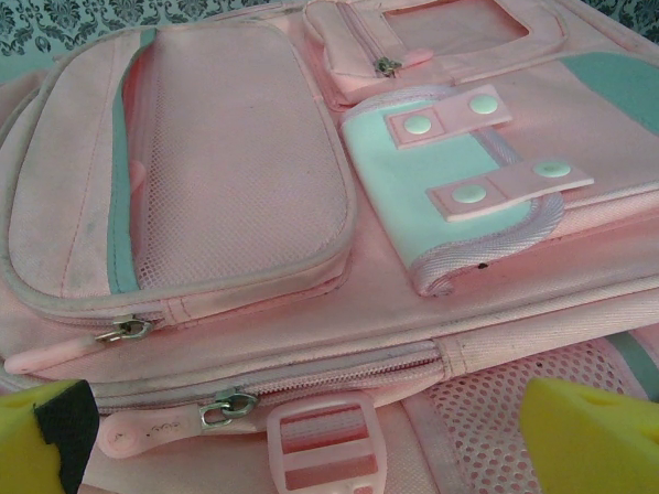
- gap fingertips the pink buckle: 4.1 cm.
